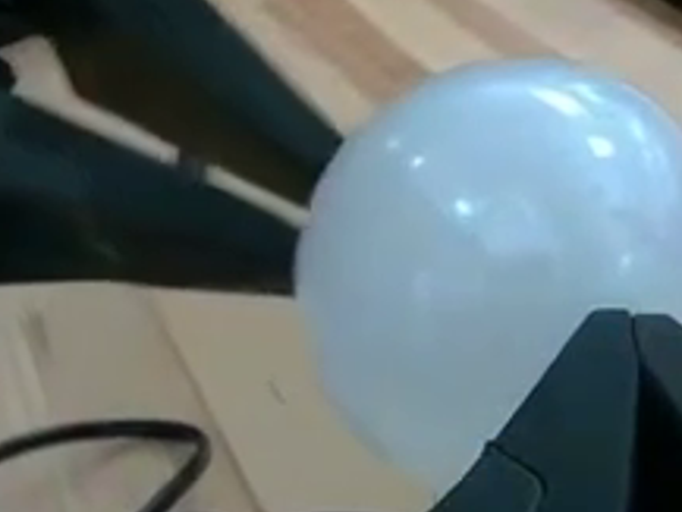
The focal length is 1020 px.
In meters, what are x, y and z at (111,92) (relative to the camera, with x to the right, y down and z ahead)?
(-0.039, -0.029, 0.189)

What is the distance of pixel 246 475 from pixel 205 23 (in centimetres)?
16.0

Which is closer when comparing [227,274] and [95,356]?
[227,274]

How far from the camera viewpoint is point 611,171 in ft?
0.41

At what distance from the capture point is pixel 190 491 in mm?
293

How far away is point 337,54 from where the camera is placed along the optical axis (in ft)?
1.48

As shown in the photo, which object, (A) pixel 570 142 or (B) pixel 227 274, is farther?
(B) pixel 227 274

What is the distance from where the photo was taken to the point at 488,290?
0.12 m

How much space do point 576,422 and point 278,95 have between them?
0.10 m

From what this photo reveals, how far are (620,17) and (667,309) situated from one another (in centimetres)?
33.0

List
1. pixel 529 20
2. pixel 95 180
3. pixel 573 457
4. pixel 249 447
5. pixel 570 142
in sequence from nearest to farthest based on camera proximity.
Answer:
pixel 573 457
pixel 570 142
pixel 95 180
pixel 249 447
pixel 529 20

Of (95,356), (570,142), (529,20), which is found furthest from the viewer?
(529,20)

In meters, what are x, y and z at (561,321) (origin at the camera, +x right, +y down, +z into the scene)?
(0.026, 0.008, 0.119)

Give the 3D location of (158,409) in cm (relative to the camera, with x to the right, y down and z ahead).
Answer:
(-5.1, 4.4, 31.9)

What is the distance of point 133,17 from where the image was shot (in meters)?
0.16

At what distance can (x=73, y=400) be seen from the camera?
1.091ft

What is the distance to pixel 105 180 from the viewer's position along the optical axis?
0.15m

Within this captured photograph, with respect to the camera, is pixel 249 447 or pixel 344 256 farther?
pixel 249 447

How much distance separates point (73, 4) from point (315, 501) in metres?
0.15

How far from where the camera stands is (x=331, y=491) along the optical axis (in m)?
0.28

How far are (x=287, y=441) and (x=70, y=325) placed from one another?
98mm

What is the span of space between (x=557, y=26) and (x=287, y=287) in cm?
30.2

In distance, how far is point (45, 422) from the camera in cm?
32.9
